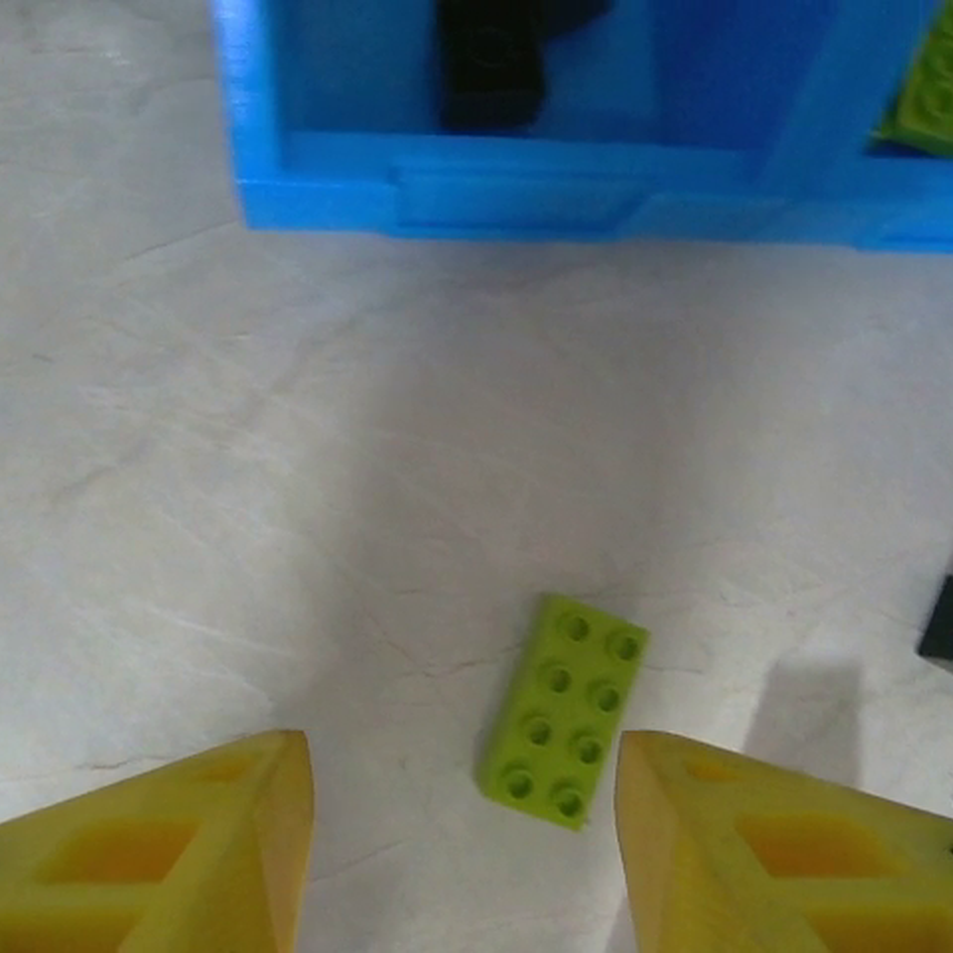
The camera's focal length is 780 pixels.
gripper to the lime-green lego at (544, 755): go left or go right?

right

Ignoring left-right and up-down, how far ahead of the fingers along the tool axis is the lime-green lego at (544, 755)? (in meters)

~0.101 m

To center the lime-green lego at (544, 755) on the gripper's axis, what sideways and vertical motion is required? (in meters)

right 0.025 m / down 0.100 m

